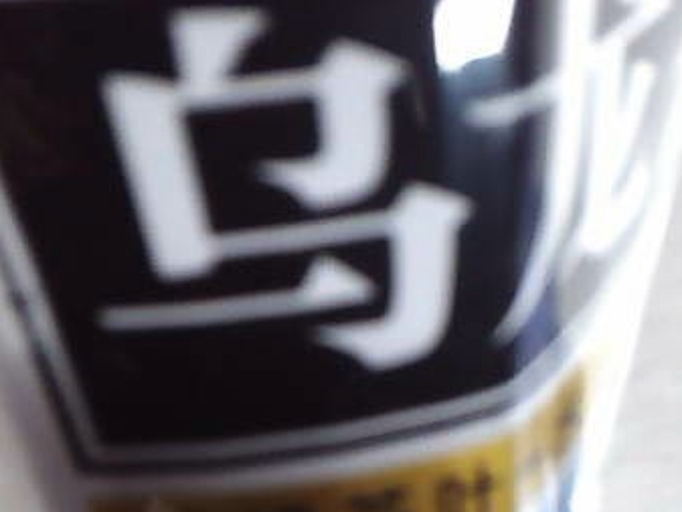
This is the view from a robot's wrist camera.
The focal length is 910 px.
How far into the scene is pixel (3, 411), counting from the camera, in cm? 5
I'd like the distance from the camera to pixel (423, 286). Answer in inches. 2
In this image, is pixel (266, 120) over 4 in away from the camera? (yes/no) no
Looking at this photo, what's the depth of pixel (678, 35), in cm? 26
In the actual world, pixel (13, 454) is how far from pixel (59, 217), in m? 0.02
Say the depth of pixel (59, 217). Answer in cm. 5
